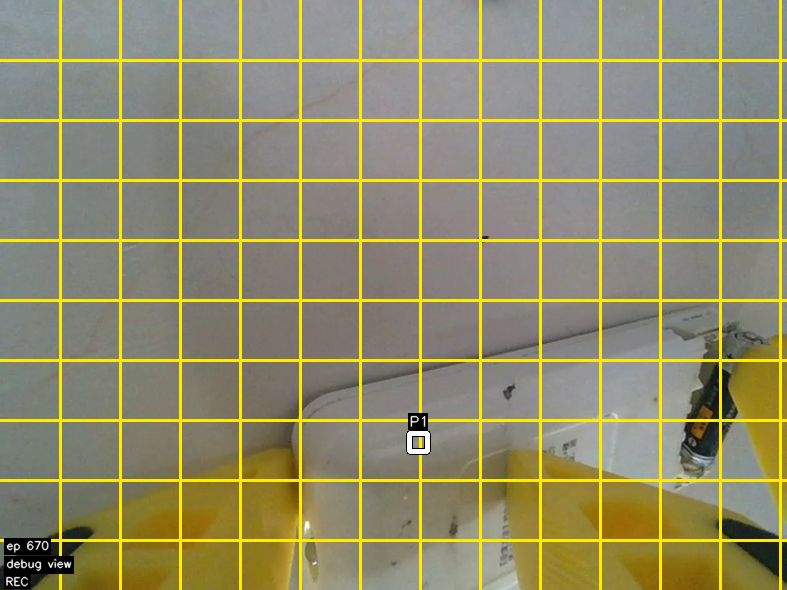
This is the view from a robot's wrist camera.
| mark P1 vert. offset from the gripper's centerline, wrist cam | 0.5 in up |
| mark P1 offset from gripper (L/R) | 0.1 in to the right |
